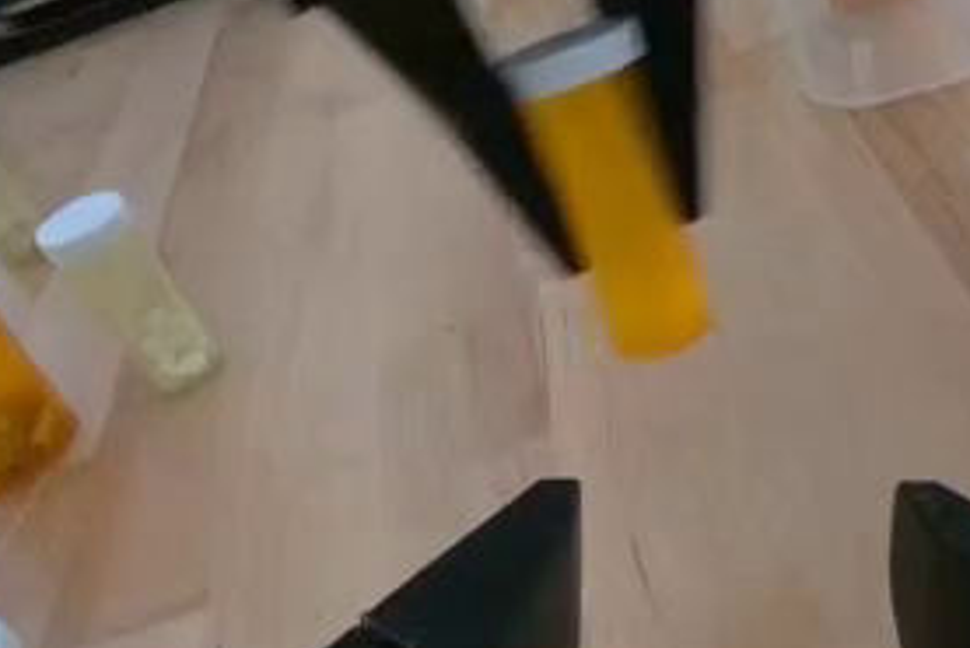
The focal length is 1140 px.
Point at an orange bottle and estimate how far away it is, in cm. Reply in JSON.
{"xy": [621, 201], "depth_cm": 21.2}
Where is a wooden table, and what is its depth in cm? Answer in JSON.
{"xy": [407, 450], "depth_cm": 30.2}
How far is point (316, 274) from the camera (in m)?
0.385
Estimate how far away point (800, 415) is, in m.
0.269
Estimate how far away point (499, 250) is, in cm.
36.2
